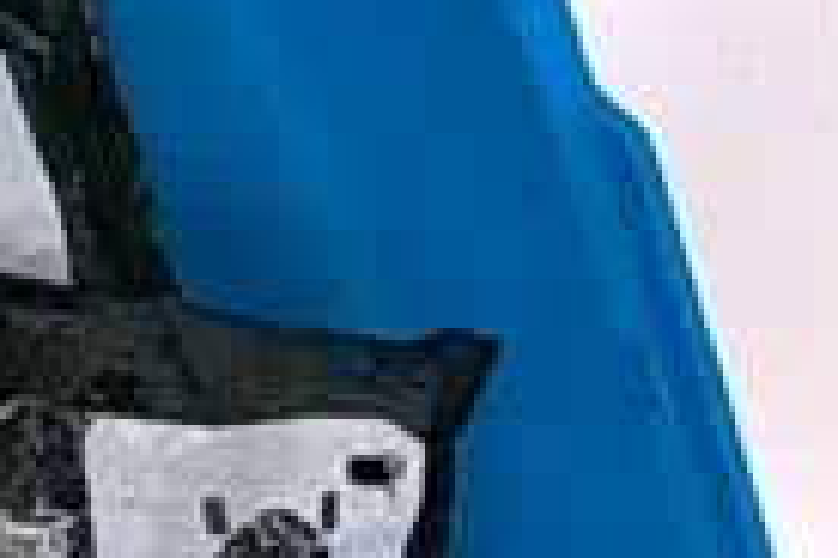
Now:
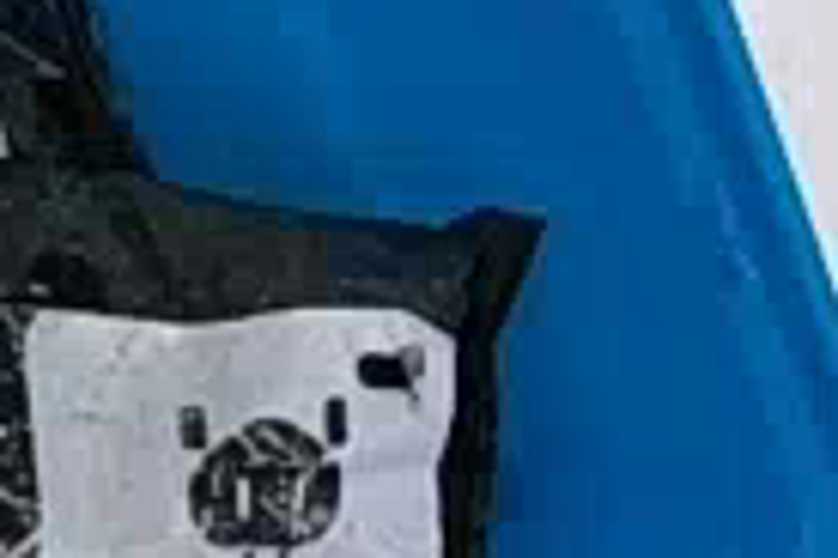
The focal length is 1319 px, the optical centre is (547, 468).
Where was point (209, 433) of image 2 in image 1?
[229, 520]
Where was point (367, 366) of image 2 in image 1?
[356, 467]
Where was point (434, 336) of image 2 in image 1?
[409, 441]
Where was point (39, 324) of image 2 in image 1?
[97, 428]
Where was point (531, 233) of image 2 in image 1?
[489, 351]
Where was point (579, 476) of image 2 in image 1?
[516, 549]
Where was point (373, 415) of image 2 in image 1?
[357, 506]
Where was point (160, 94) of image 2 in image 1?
[182, 211]
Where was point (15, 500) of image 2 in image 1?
out of view
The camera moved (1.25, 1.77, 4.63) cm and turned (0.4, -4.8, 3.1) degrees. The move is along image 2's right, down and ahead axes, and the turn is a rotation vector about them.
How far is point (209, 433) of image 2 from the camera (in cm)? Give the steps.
Match in image 1: (229, 520)
Lens distortion: small
Corrected for the turn = (229, 520) rotated by (-0.4, 4.8, -3.1) degrees = (347, 542)
Parallax in x = 347 - 209 = 138 px
Pixels from centre = 347 - 547 = -200 px
Depth = (focal length * move right - pixels from centre * move ahead) / parallax = (1319 * 1.25 - (-200) * 4.63) / 138 = (1648.75 - (-926)) / 138 = 2574.75 / 138 = 18.7 cm
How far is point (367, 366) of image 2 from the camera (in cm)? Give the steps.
Match in image 1: (356, 467)
Lens distortion: small
Corrected for the turn = (356, 467) rotated by (-0.4, 4.8, -3.1) degrees = (468, 483)
Parallax in y = 483 - 366 = 117 px
Pixels from centre = 483 - 468 = 15 px
Depth = (focal length * move down - pixels from centre * move ahead) / parallax = (1319 * 1.77 - 15 * 4.63) / 117 = (2334.63 - 69.45) / 117 = 2265.18 / 117 = 19.4 cm
